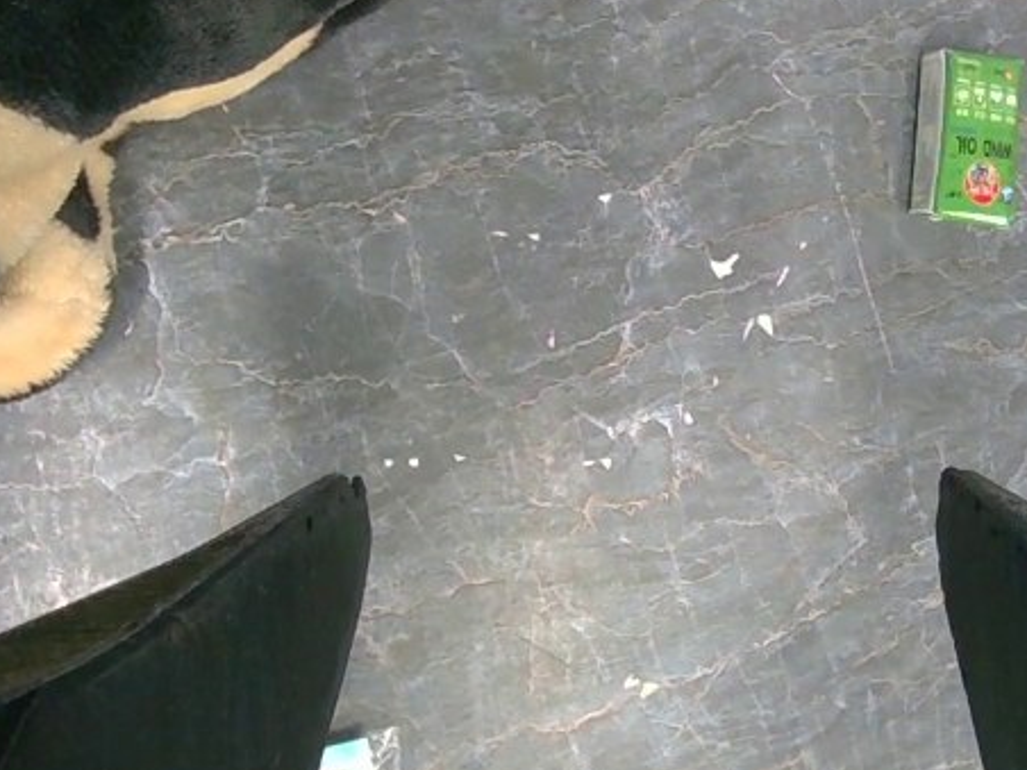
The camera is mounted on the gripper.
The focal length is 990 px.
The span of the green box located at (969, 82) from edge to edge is four centimetres.
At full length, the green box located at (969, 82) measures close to six centimetres.
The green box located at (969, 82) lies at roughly thirty-four centimetres from the camera.
